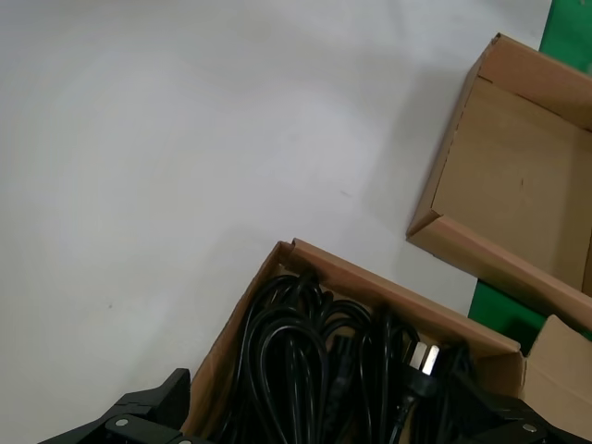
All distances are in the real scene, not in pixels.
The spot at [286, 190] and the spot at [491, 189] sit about 20.9 cm from each other.
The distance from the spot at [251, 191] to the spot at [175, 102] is 11.8 cm.
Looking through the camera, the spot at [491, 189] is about 36.4 cm away.
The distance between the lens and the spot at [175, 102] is 34.6 cm.
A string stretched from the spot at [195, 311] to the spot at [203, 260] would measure 4.1 cm.
